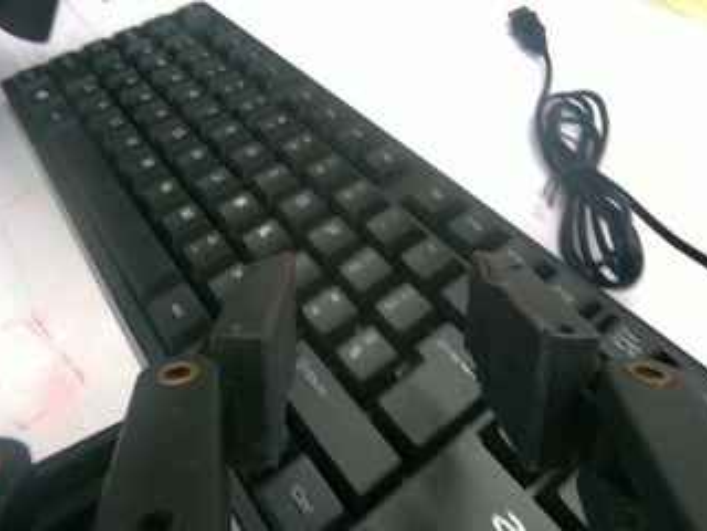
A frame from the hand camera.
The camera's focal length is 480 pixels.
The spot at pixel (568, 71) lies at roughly 27.1 cm from the camera.
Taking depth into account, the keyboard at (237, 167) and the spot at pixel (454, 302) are 10.5 cm apart.
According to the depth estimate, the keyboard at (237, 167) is 19.6 cm from the camera.
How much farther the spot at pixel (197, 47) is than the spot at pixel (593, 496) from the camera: 18.4 cm.
